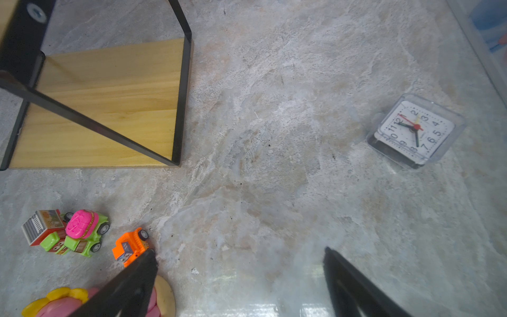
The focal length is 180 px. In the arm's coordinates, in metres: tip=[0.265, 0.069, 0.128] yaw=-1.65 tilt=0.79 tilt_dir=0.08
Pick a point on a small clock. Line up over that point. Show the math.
Small clock: pixel (419, 129)
Going straight down, the gripper lands at: (254, 237)
Offset right in the image ≈ 0.172 m
Offset up in the image ≈ 0.099 m
Image right, in the arm's axes = (cos(yaw), sin(yaw)) = (cos(-1.65), sin(-1.65)) = (-0.079, -0.997)
Image up, in the arm's axes = (-sin(yaw), cos(yaw)) = (0.997, -0.079)
Move = offset right × image right + offset up × image up = 0.172 × (-0.079, -0.997) + 0.099 × (0.997, -0.079) = (0.085, -0.179) m
Target = tip + move = (0.265, 0.069) + (0.085, -0.179) = (0.350, -0.110) m
Distance to move = √(0.085² + (-0.179)²) = 0.198 m
Lined up before the move (within 0.02 m)? 0.198 ≥ 0.02, so no
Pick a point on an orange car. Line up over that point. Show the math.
Orange car: pixel (132, 245)
Going straight down, the gripper lands at: (254, 237)
Offset right in the image ≈ -0.136 m
Offset up in the image ≈ -0.006 m
Image right, in the arm's axes = (cos(yaw), sin(yaw)) = (cos(-1.65), sin(-1.65)) = (-0.079, -0.997)
Image up, in the arm's axes = (-sin(yaw), cos(yaw)) = (0.997, -0.079)
Move = offset right × image right + offset up × image up = -0.136 × (-0.079, -0.997) + (-0.006) × (0.997, -0.079) = (0.005, 0.136) m
Target = tip + move = (0.265, 0.069) + (0.005, 0.136) = (0.270, 0.205) m
Distance to move = √(0.005² + 0.136²) = 0.136 m
Lined up before the move (within 0.02 m)? 0.136 ≥ 0.02, so no
